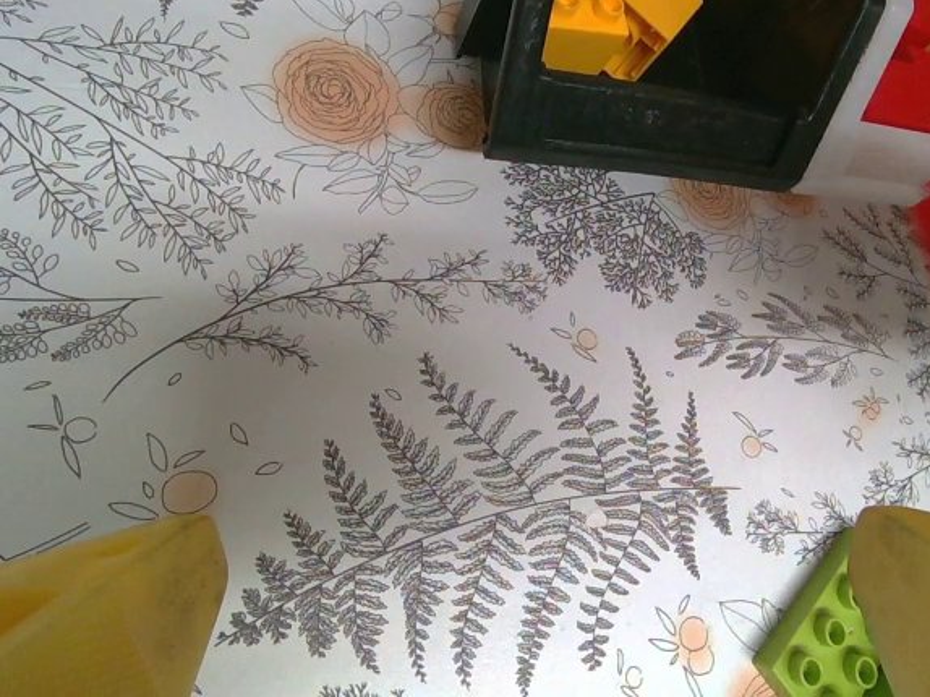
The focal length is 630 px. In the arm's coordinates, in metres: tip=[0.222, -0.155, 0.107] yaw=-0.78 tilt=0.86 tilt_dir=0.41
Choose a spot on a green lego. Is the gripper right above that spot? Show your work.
Green lego: at (819, 652)
Going straight down, the gripper lands at: (403, 533)
Gap right in the picture ≈ 0.134 m
Gap up in the picture ≈ -0.039 m
Picture right, in the arm's axes = (cos(yaw), sin(yaw)) = (cos(-0.78), sin(-0.78)) = (0.711, -0.703)
Picture up, in the arm's axes = (-sin(yaw), cos(yaw)) = (0.703, 0.711)
Move = gap right × picture right + gap up × picture up = 0.134 × (0.711, -0.703) + (-0.039) × (0.703, 0.711) = (0.068, -0.122) m
Goal = tip + move = (0.222, -0.155) + (0.068, -0.122) = (0.290, -0.277) m
Length of the move = √(0.068² + (-0.122)²) = 0.140 m
Lined up (within 0.02 m)? 0.140 ≥ 0.02, so no
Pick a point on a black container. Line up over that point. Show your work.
Black container: at (736, 104)
Going straight down, the gripper lands at: (403, 533)
Gap right in the picture ≈ 0.093 m
Gap up in the picture ≈ 0.133 m
Picture right, in the arm's axes = (cos(yaw), sin(yaw)) = (cos(-0.78), sin(-0.78)) = (0.711, -0.703)
Picture up, in the arm's axes = (-sin(yaw), cos(yaw)) = (0.703, 0.711)
Move = gap right × picture right + gap up × picture up = 0.093 × (0.711, -0.703) + 0.133 × (0.703, 0.711) = (0.160, 0.029) m
Goal = tip + move = (0.222, -0.155) + (0.160, 0.029) = (0.382, -0.126) m
Length of the move = √(0.160² + 0.029²) = 0.163 m
Already lined up (within 0.02 m)? 0.163 ≥ 0.02, so no
